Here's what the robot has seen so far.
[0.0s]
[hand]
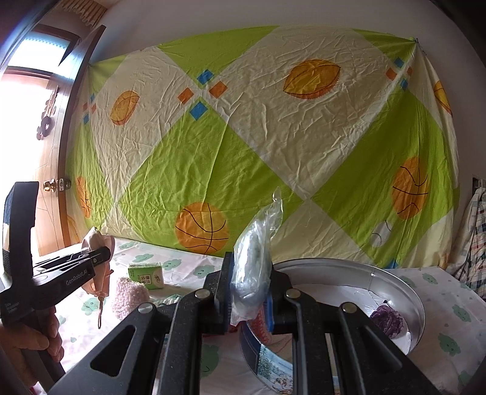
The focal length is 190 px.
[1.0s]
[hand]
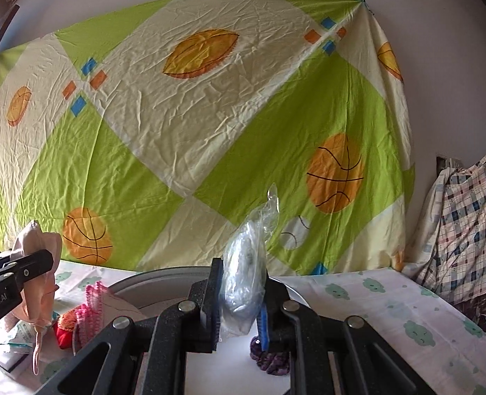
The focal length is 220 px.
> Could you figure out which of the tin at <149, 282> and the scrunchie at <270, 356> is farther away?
the tin
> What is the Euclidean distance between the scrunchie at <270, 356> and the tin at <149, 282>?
21.1 centimetres
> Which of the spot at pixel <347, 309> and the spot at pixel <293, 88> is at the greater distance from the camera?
the spot at pixel <293, 88>
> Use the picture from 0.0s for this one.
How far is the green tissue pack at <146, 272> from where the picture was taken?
29.9 centimetres
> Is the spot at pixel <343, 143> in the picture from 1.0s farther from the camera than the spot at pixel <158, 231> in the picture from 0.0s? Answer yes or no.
no
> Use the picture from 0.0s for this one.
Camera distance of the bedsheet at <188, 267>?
42.6 centimetres
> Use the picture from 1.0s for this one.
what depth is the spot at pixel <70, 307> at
24.3 centimetres
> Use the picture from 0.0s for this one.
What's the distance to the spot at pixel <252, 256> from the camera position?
9.3 centimetres
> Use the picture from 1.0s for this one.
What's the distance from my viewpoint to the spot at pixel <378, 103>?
38.5 centimetres
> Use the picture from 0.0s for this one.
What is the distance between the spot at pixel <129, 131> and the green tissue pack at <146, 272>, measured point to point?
42.3 centimetres
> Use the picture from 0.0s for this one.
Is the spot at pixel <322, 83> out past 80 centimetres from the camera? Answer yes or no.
no
